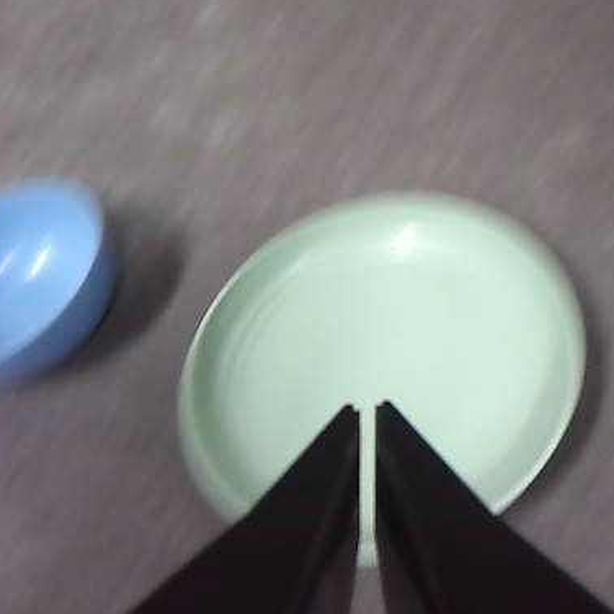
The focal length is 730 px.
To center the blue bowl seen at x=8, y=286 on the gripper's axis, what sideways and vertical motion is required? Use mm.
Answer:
232 to the left, then 124 down
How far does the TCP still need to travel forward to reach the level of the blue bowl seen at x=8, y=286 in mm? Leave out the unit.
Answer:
338
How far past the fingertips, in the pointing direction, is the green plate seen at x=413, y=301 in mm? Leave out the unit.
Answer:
263
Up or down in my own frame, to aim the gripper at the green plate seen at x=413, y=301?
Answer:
down
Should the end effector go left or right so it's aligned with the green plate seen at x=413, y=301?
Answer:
right
